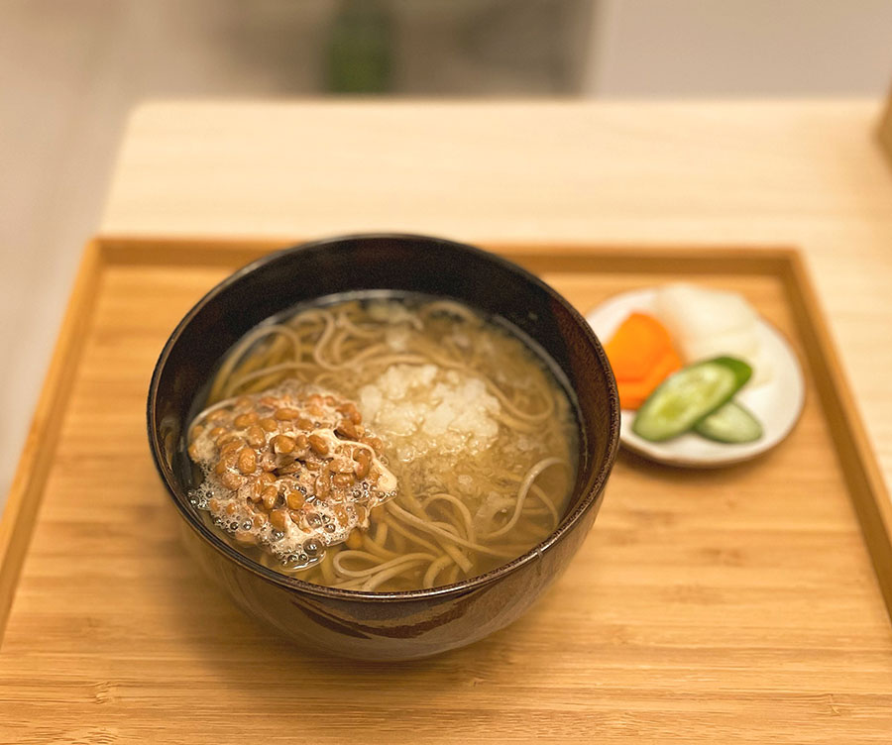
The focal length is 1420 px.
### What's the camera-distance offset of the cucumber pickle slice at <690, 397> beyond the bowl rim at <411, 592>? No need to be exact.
126 millimetres

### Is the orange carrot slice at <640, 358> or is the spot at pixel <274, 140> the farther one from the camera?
the spot at pixel <274, 140>

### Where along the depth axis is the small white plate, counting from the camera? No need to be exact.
590 millimetres

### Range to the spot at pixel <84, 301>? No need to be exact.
617 millimetres

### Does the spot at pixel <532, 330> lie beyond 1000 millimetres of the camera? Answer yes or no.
no

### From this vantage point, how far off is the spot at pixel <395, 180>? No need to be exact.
694 millimetres

